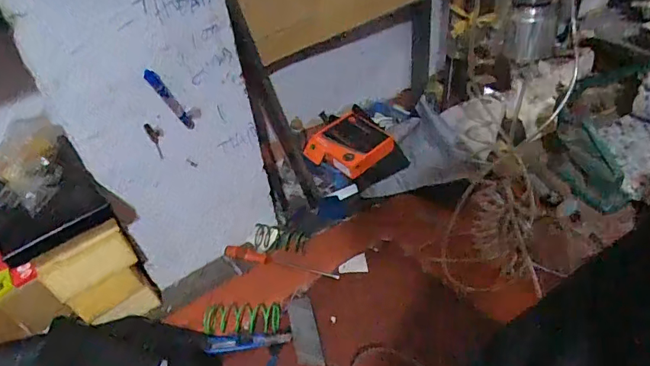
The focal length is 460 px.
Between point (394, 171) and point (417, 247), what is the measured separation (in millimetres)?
226

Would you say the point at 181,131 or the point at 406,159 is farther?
the point at 406,159

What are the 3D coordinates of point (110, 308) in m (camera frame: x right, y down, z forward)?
(-0.413, 0.243, 0.892)

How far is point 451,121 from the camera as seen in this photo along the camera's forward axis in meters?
1.161

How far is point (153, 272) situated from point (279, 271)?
0.267 metres

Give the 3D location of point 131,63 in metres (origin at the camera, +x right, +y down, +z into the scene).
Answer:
(-0.323, -0.200, 0.771)

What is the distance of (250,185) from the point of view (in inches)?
39.96

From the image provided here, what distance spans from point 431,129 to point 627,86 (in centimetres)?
52.2

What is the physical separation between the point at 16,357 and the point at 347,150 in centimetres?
77.9

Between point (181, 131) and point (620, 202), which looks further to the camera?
point (620, 202)

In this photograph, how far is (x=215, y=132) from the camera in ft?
2.945

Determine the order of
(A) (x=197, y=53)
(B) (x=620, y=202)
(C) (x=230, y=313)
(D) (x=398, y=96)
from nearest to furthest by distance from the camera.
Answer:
(A) (x=197, y=53)
(C) (x=230, y=313)
(B) (x=620, y=202)
(D) (x=398, y=96)

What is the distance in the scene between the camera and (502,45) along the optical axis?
3.490 feet

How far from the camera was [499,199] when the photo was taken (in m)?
0.960

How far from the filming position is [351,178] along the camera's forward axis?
114.0 cm

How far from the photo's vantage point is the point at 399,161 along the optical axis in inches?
46.05

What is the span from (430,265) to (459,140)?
0.377m

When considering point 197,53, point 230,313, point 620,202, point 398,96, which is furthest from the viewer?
point 398,96

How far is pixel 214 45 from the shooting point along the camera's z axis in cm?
81.4

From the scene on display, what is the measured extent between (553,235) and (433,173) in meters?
0.342

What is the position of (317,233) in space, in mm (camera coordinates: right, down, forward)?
(-17, 117, 1077)

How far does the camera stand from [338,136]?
115.1 cm

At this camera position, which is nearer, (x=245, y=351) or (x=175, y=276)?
(x=245, y=351)
